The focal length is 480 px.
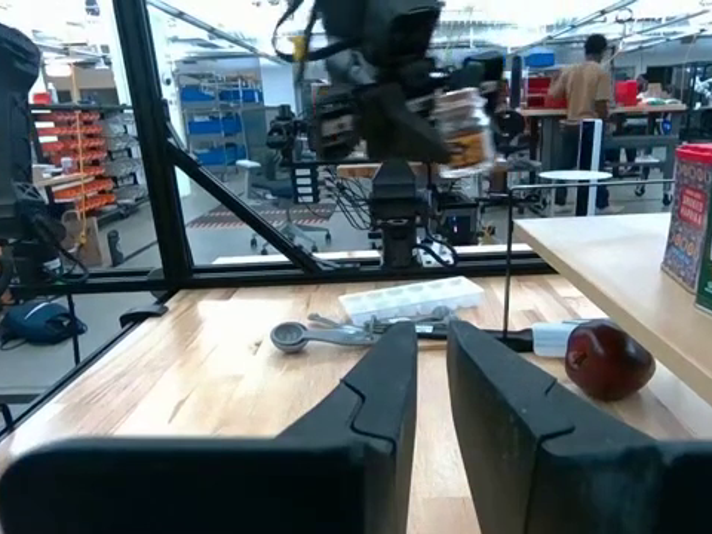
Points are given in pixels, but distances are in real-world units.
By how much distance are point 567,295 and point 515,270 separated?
0.369ft

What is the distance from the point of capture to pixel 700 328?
0.223 meters

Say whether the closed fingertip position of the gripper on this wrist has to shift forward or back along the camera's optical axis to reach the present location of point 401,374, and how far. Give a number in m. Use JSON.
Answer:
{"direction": "back", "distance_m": 0.031}

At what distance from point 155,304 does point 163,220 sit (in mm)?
132

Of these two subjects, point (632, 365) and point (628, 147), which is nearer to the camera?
point (632, 365)

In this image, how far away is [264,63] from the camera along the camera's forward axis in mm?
4479

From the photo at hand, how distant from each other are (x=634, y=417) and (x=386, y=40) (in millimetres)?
371

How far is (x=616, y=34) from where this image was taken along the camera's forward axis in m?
4.144

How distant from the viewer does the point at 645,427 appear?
0.379 m

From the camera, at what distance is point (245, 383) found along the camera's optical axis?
0.493 meters

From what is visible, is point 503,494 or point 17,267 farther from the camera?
point 17,267

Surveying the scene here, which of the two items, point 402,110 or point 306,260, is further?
point 306,260

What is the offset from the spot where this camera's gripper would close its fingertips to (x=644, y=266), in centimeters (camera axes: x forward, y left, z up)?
(20.5, -17.8, 1.9)

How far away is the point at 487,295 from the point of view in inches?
26.34

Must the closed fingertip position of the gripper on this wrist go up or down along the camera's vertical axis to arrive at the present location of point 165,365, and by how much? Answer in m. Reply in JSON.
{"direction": "down", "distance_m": 0.090}

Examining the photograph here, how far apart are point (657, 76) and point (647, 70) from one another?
10.6 cm

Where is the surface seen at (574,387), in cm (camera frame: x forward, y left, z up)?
(43.9, -20.6, -11.4)

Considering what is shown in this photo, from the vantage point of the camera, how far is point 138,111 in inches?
27.46

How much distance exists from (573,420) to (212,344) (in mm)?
563

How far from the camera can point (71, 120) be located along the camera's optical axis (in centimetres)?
378.3

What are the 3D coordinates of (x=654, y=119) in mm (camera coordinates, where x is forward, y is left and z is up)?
(4297, -2791, 1379)

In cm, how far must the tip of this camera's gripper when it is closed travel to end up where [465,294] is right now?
54.3

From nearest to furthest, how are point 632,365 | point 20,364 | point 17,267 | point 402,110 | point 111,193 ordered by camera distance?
point 402,110 → point 632,365 → point 17,267 → point 20,364 → point 111,193

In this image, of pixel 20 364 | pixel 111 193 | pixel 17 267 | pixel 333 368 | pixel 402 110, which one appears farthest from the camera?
pixel 111 193

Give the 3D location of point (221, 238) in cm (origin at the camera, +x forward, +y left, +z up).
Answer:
(353.9, 96.2, 21.0)

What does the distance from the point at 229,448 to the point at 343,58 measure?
42.8cm

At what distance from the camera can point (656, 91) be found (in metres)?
4.174
